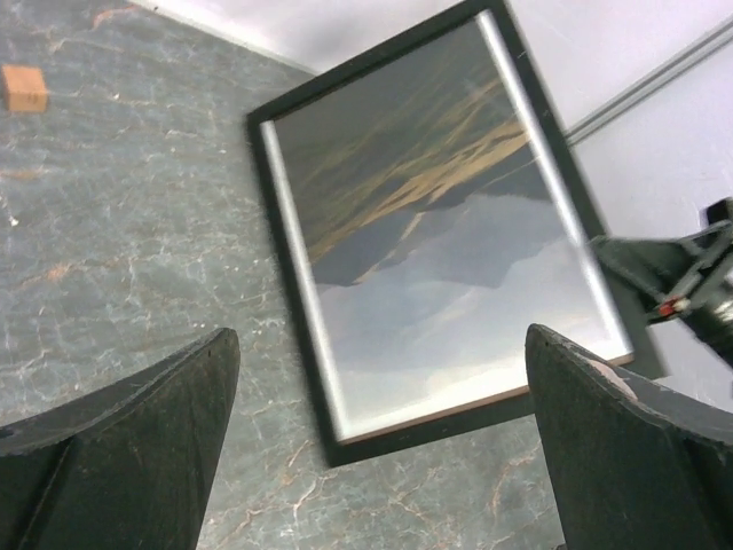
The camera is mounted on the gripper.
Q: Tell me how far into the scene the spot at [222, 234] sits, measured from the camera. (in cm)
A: About 55.7 centimeters
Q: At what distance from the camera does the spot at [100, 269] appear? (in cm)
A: About 46.9 centimeters
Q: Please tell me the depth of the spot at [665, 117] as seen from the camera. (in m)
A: About 0.870 meters
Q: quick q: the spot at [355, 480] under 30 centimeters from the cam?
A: No
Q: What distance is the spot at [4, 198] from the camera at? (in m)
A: About 0.447 meters
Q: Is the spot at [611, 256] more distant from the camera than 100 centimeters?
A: No
